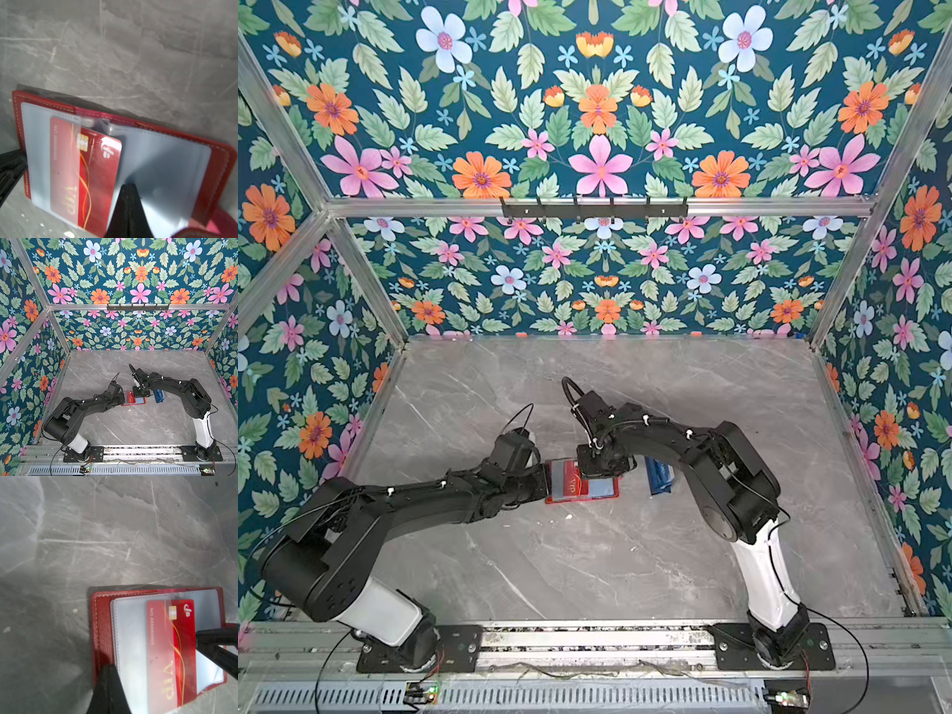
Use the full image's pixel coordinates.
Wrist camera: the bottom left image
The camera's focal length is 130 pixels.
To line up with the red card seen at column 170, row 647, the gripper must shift right.
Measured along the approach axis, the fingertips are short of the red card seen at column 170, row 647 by 2.0 centimetres.
